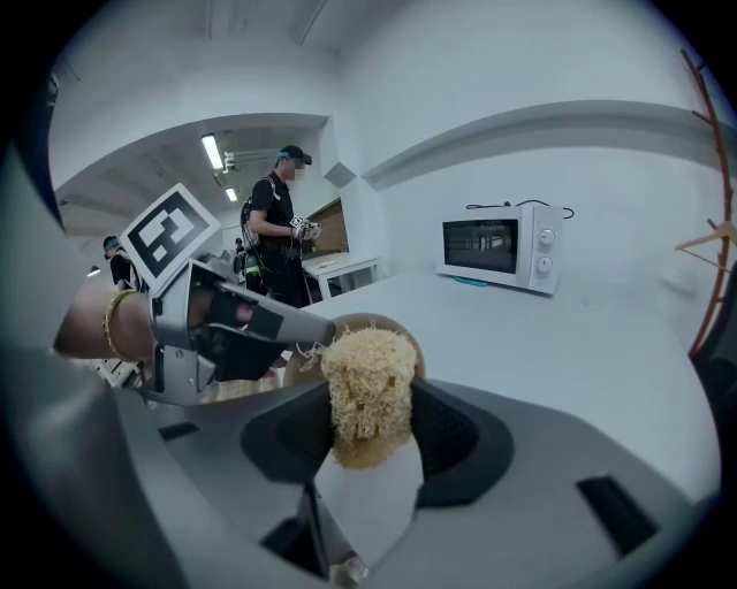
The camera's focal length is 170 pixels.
Say whether the spot at (468, 243) is located less than 10 inches from the camera that shot this.
Answer: nope
Which lies at a shorter distance from the camera: the spot at (355, 442) or the spot at (431, 285)?
Answer: the spot at (355, 442)
how far away is the spot at (352, 209) from the camera in this shot
Measure in inches. Roughly is fine. Say it as you would aloud.
Answer: sixty-three inches
Would you say the spot at (326, 175) sits under 100 inches away from the camera?
Answer: yep
Can you tell me which is farther away, the spot at (232, 231) or the spot at (500, 229)?
Answer: the spot at (232, 231)
Distance between the spot at (500, 229) and the spot at (232, 231) please
Measure in inches. Roughly is fine. Say it as you would aloud.
Answer: two hundred thirty-five inches
Quick check: how far is the spot at (352, 209) from the spot at (431, 285)? Measure in inches. Roughly is fine. Say it as you would aloud.
Answer: fifty-three inches
